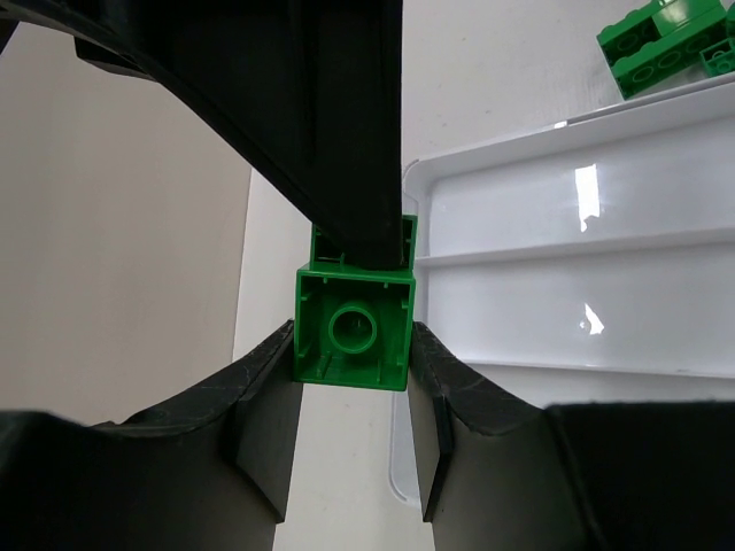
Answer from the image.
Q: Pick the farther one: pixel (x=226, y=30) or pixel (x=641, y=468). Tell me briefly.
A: My answer is pixel (x=226, y=30).
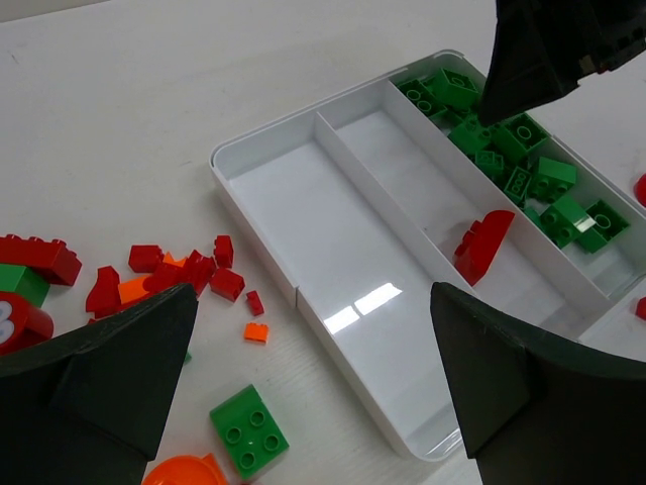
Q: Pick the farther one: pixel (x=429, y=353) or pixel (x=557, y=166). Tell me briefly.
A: My answer is pixel (x=557, y=166).
